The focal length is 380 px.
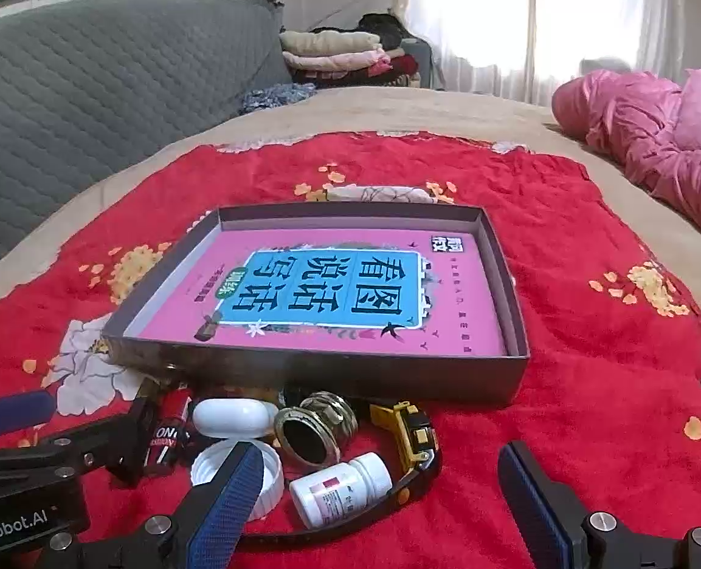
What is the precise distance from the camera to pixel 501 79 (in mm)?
2323

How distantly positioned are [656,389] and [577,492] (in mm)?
120

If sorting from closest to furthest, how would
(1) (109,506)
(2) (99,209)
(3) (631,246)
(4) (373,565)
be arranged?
1. (4) (373,565)
2. (1) (109,506)
3. (3) (631,246)
4. (2) (99,209)

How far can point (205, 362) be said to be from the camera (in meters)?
0.231

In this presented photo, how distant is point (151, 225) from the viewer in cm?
46.7

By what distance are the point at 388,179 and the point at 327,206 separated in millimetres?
162

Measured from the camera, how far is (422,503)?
16.4 centimetres

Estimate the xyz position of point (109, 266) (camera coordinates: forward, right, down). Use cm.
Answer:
(38.7, -29.0, -3.3)

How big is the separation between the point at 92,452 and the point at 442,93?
1.720 m

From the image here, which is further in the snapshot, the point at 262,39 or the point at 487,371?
the point at 262,39

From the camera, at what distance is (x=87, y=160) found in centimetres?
72.3

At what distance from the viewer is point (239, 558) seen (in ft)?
0.455

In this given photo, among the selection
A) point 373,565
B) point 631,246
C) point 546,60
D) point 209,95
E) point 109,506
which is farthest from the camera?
point 546,60

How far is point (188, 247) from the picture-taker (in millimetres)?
371

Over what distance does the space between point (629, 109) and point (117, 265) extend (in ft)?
3.447

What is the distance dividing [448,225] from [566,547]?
359mm

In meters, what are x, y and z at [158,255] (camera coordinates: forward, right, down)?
(0.405, -0.227, -0.041)

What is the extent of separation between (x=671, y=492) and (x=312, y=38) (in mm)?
2145

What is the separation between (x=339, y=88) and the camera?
5.553ft

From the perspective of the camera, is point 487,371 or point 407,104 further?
point 407,104

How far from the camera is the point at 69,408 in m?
0.215

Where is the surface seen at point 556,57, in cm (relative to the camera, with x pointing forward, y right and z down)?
(206.8, 140.8, -174.3)

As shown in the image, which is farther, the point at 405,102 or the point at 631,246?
the point at 405,102
